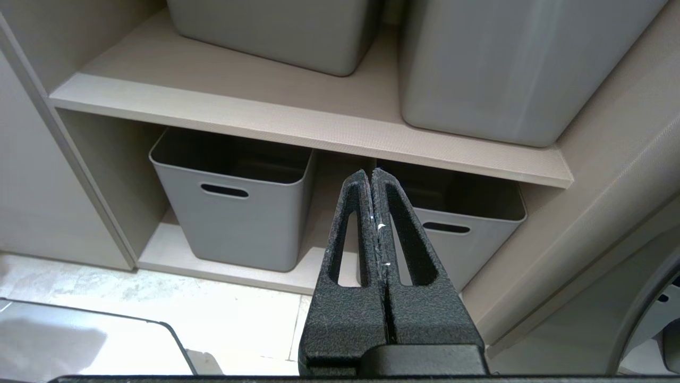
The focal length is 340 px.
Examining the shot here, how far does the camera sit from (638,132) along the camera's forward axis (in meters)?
0.384

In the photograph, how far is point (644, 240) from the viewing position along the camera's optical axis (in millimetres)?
408

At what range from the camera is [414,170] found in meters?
0.872

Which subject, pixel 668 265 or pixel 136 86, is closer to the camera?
pixel 668 265

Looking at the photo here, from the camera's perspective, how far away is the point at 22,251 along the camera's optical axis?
72.4 centimetres

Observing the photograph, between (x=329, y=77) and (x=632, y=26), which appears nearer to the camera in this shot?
(x=632, y=26)

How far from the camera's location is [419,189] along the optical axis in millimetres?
889

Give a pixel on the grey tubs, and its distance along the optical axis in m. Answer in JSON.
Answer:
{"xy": [234, 213], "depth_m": 0.611}

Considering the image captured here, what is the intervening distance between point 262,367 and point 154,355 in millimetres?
281

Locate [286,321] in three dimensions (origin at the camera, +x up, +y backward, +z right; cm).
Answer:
(-27.5, -72.6, -11.6)

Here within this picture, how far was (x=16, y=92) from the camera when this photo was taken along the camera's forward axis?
0.424m

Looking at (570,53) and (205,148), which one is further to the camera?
(205,148)

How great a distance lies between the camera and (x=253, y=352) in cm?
68.0

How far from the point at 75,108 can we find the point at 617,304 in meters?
0.736

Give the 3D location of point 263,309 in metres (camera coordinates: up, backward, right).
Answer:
(-0.253, -0.738, -0.167)

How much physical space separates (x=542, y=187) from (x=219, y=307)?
0.660m

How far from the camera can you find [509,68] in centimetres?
40.7

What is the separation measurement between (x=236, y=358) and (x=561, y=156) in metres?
0.675
